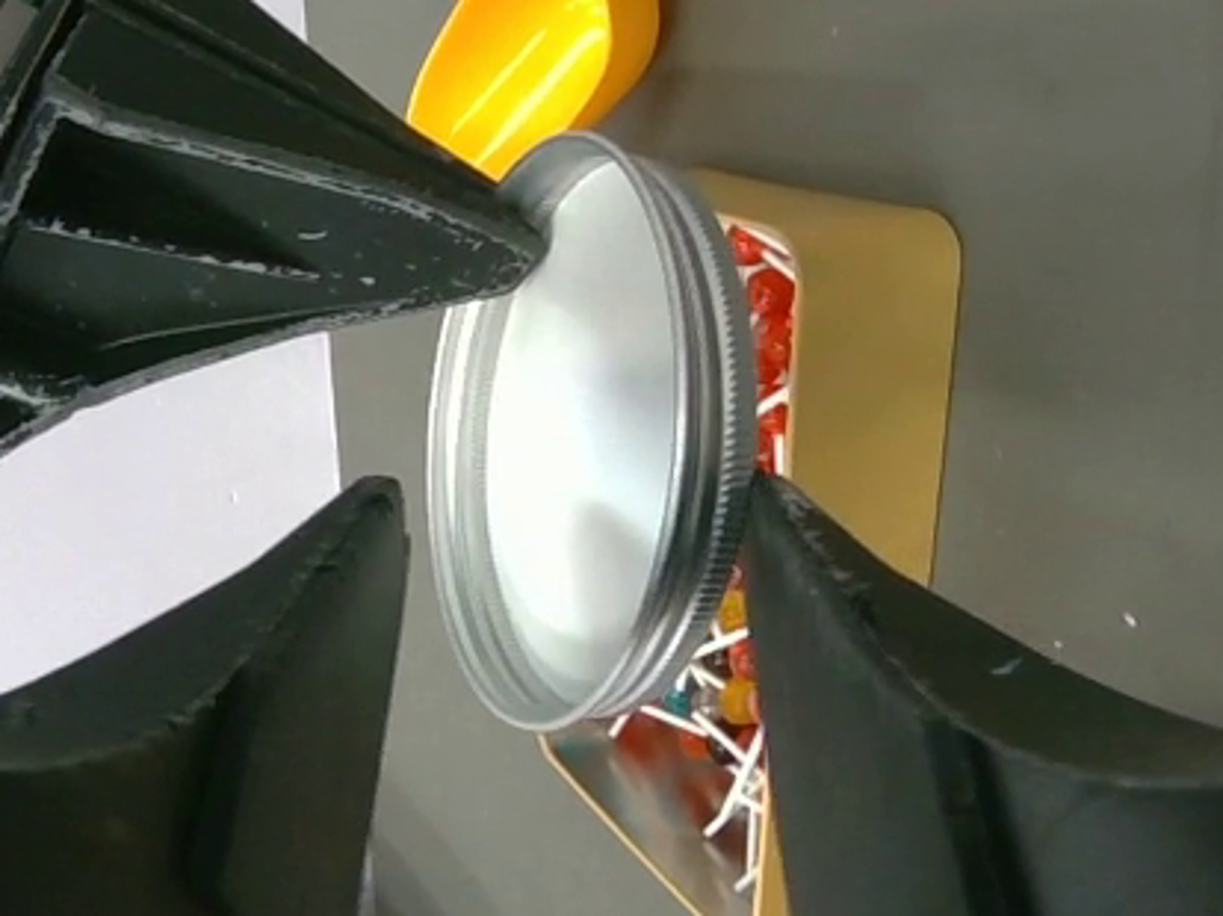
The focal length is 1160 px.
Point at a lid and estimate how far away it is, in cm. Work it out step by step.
Pixel: (595, 391)
Edge pixels: (592, 137), (592, 716)
Size in pixels = 716 - 137 = 579 px
True size ≈ 8.0 cm
Distance = focal length · true size / size in pixels = 1160 · 8.0 / 579 = 16.0 cm
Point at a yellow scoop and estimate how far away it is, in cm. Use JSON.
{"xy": [550, 36], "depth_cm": 36.3}
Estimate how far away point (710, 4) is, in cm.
33.7
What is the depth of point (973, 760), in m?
0.06
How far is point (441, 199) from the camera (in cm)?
18.0
